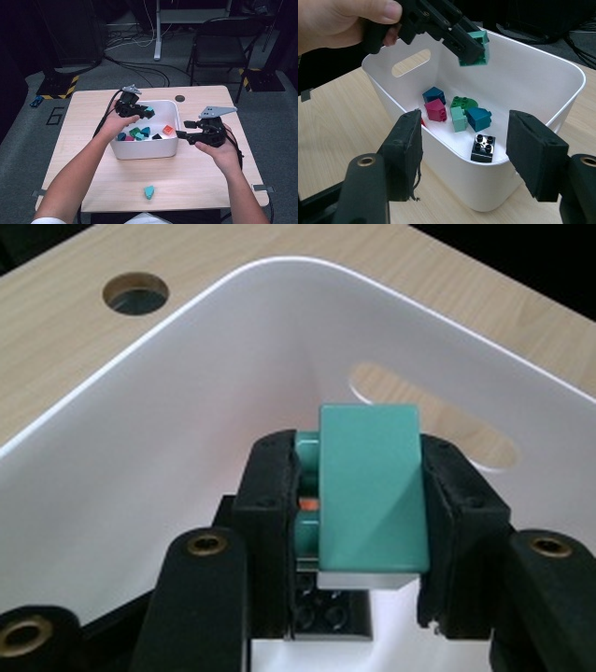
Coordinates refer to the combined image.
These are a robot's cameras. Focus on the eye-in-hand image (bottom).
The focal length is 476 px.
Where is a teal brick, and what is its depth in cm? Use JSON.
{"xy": [370, 493], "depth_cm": 9.4}
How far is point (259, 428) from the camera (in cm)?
25.9
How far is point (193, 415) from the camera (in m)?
0.205
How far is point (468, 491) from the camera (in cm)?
8.2
